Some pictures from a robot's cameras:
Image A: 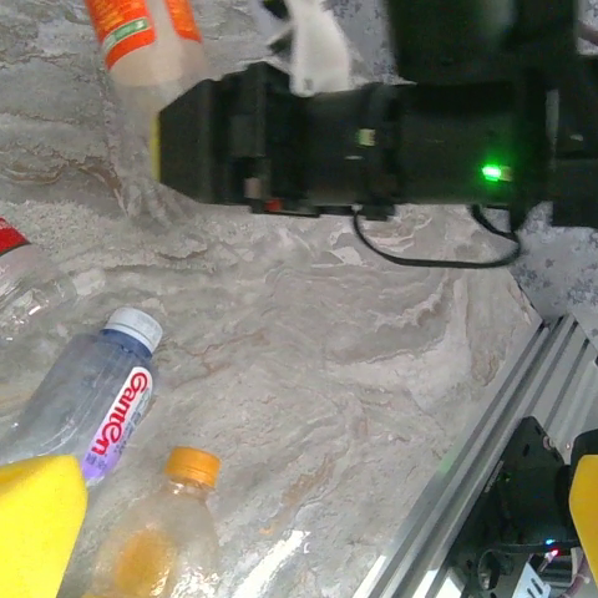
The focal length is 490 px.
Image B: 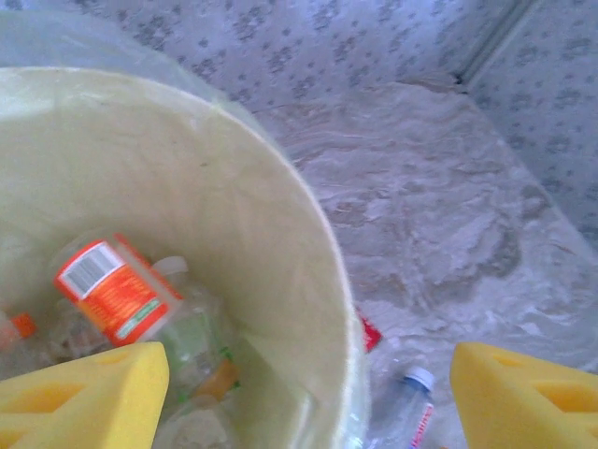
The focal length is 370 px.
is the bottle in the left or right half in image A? left
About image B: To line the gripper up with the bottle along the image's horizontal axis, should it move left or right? right
